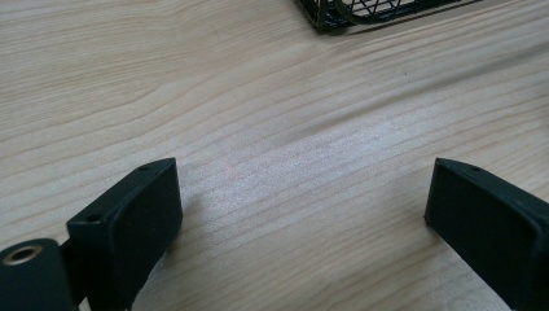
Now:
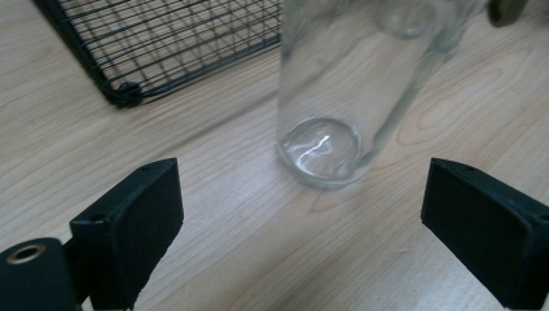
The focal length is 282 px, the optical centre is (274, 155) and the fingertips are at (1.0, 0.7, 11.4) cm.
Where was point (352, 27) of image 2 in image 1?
out of view
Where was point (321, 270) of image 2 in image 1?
out of view
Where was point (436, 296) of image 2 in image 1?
out of view
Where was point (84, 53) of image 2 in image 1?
out of view
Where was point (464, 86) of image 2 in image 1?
out of view
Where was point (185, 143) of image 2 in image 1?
[416, 94]
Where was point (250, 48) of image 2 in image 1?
out of view
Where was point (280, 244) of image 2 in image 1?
out of view
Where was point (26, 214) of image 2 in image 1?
[216, 145]
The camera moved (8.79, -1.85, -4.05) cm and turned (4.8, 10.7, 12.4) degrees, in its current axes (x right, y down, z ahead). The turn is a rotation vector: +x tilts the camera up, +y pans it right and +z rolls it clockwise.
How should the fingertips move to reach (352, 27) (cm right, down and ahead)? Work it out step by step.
Same point in image 1: out of view, so can't triangulate
Depth by eye ≈ 11.3 cm
Right of the camera = (x - centre x) · depth / focal length = (352 - 274) · 11.3 / 282 = 3.1 cm
Down from the camera = (y - centre y) · depth / focal length = (27 - 155) · 11.3 / 282 = -5.1 cm
Offset = (right, down, depth) - fingertips = (3.1, -5.1, 11.3) - (1.0, 0.7, 11.4) = (2.1, -5.8, -0.1) cm
Between the fingers? no
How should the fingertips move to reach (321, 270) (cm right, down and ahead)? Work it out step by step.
Same point in image 1: out of view, so can't triangulate
Depth by eye ≈ 13.8 cm
Right of the camera = (x - centre x) · depth / focal length = (321 - 274) · 13.8 / 282 = 2.3 cm
Down from the camera = (y - centre y) · depth / focal length = (270 - 155) · 13.8 / 282 = 5.6 cm
Offset = (right, down, depth) - fingertips = (2.3, 5.6, 13.8) - (1.0, 0.7, 11.4) = (1.3, 4.9, 2.4) cm
Between the fingers? no
